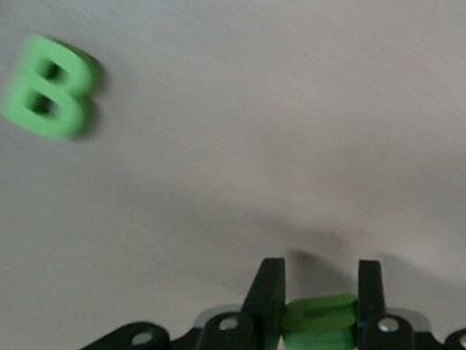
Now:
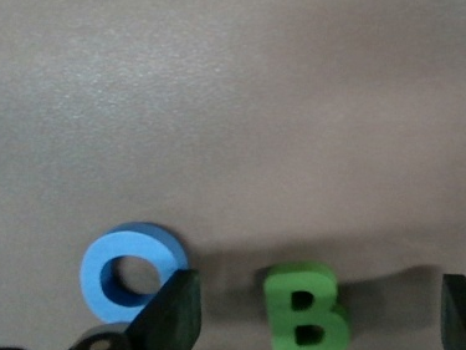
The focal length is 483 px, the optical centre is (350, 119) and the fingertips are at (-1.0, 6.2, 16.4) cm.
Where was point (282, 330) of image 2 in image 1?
[19, 84]
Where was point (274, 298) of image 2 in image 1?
[28, 52]
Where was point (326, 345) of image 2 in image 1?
[52, 123]
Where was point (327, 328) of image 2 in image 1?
[62, 110]
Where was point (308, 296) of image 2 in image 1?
[62, 73]
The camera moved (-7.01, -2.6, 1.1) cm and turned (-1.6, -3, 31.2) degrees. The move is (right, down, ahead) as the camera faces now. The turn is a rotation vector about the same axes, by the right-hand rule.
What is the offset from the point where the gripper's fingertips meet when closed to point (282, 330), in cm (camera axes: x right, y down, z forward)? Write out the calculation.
In image 1: (19, 84)
Lens distortion: small
With the camera's turn undone = (19, 84) rotated by (1.6, 3, -31.2) degrees = (80, 236)
Parallax in x = 80 - 282 = -202 px
Pixels from centre = 80 - 350 = -270 px
Depth = (focal length × move right - pixels from centre × move ahead) / parallax = (483 × (-7.01) - (-270) × 1.1) / (-202) = (-3385.83 - (-297)) / (-202) = -3088.83 / (-202) = 15.3 cm
Right of the camera = (x - centre x) × depth / focal length = (282 - 350) × 15.3 / 483 = -2.2 cm
Down from the camera = (y - centre y) × depth / focal length = (330 - 119) × 15.3 / 483 = 6.7 cm
From the fingertips = (right, down, depth) - fingertips = (-2.2, 6.7, 15.3) - (-1.0, 6.2, 16.4) = (-1.2, 0.5, -1.1) cm
Is that point where the fingertips would close? yes
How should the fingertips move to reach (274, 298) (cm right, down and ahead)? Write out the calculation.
In image 1: (28, 52)
Lens distortion: small
With the camera's turn undone = (28, 52) rotated by (1.6, 3, -31.2) degrees = (70, 206)
Parallax in x = 70 - 274 = -204 px
Pixels from centre = 70 - 350 = -280 px
Depth = (focal length × move right - pixels from centre × move ahead) / parallax = (483 × (-7.01) - (-280) × 1.1) / (-204) = (-3385.83 - (-308)) / (-204) = -3077.83 / (-204) = 15.1 cm
Right of the camera = (x - centre x) × depth / focal length = (274 - 350) × 15.1 / 483 = -2.4 cm
Down from the camera = (y - centre y) × depth / focal length = (298 - 119) × 15.1 / 483 = 5.6 cm
From the fingertips = (right, down, depth) - fingertips = (-2.4, 5.6, 15.1) - (-1.0, 6.2, 16.4) = (-1.4, -0.6, -1.3) cm
Is that point where the fingertips would close? yes
